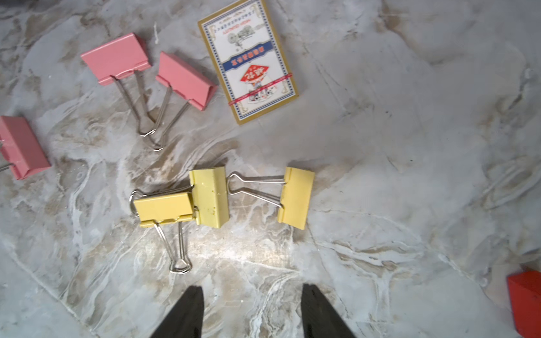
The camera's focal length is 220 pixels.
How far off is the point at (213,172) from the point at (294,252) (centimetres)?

around 11.1 centimetres

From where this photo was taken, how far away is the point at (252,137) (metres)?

around 0.209 metres

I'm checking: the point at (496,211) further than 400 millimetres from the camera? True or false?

false

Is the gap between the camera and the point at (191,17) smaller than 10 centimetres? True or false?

false

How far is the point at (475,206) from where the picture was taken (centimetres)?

around 22.9 centimetres

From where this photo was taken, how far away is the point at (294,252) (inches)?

around 8.7 inches

